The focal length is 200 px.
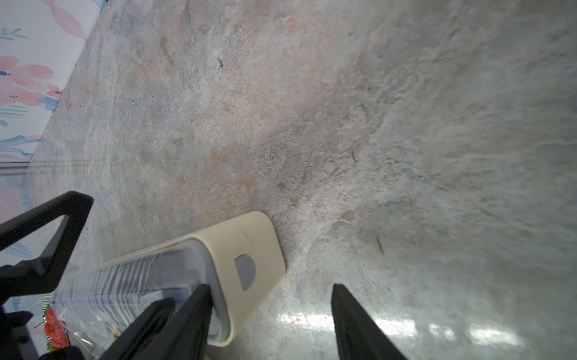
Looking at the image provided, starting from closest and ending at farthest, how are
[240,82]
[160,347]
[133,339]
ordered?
1. [160,347]
2. [133,339]
3. [240,82]

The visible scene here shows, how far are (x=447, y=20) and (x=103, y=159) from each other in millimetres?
394

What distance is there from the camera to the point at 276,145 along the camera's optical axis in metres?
0.139

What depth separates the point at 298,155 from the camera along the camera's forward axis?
0.132m

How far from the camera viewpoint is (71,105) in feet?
1.144

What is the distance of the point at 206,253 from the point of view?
0.323 ft

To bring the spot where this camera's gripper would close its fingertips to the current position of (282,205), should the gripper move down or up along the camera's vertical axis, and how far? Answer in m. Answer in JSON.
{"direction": "up", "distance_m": 0.034}

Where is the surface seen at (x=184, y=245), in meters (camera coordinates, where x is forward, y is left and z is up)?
(0.104, 0.047, -0.031)

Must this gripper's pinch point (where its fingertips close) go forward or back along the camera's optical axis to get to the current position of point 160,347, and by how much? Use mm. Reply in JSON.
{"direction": "back", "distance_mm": 34}

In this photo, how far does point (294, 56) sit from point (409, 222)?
0.367ft

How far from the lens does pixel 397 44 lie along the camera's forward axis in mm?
99

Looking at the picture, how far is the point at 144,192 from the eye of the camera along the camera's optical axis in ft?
0.795

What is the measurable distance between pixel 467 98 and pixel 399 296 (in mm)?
96

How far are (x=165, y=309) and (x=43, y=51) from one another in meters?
0.465

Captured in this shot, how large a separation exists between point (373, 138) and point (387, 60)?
36mm

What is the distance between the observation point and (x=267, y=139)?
14.3 centimetres

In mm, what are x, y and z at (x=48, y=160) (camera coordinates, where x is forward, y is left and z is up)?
(447, 505, 40)

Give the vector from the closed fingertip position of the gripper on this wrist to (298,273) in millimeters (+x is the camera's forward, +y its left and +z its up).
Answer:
(45, -15, -10)

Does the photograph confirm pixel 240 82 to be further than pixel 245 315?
Yes

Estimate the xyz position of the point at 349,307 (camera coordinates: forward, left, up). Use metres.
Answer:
(0.081, -0.029, -0.048)

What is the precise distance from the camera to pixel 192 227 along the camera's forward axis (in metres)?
0.198

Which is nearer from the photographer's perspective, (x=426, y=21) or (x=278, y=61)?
(x=426, y=21)

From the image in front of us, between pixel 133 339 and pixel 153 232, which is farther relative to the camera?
pixel 153 232

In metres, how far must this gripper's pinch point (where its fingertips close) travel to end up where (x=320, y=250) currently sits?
0.045

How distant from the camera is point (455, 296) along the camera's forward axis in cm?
9.8

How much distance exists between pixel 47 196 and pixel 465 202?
29.15 inches

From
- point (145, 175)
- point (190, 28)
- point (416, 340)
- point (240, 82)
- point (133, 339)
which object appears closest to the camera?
point (133, 339)
